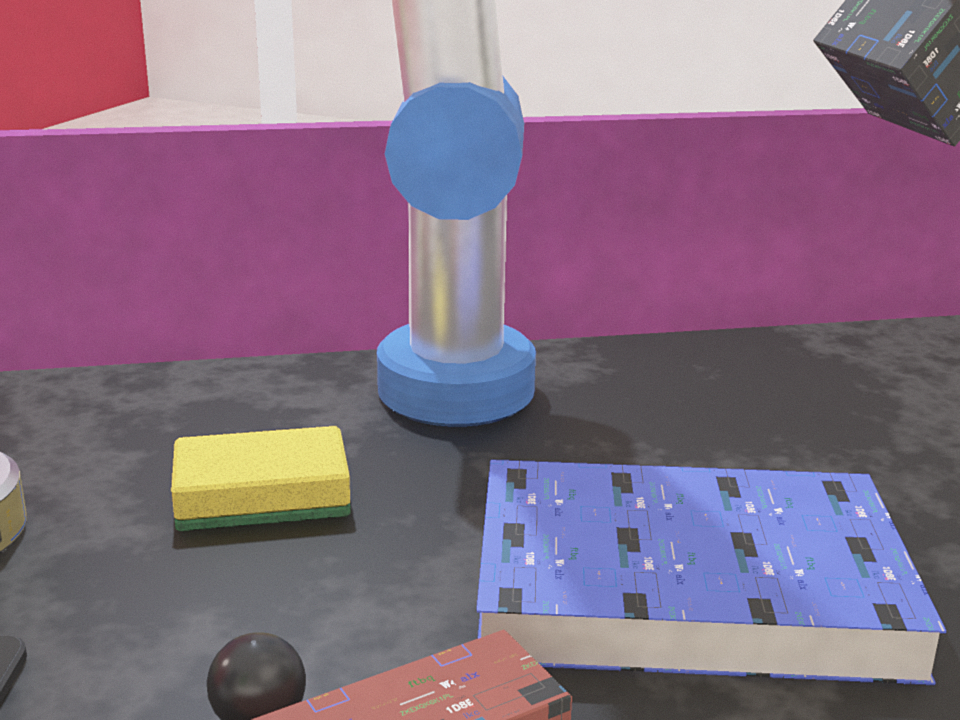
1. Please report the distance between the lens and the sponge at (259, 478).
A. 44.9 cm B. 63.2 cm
B
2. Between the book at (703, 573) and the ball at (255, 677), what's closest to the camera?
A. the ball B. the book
A
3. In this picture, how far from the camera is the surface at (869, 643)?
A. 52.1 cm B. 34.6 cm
A
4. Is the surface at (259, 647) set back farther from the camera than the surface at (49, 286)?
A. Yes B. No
B
